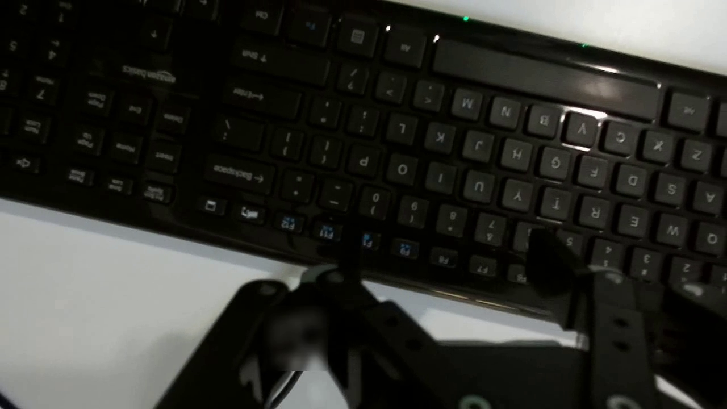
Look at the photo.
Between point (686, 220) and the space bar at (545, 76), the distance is 0.10 m.
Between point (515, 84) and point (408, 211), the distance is 0.08 m.
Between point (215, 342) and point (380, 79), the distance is 0.15 m.
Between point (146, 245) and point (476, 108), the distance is 0.18 m.
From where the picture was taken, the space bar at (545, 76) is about 0.20 m away.
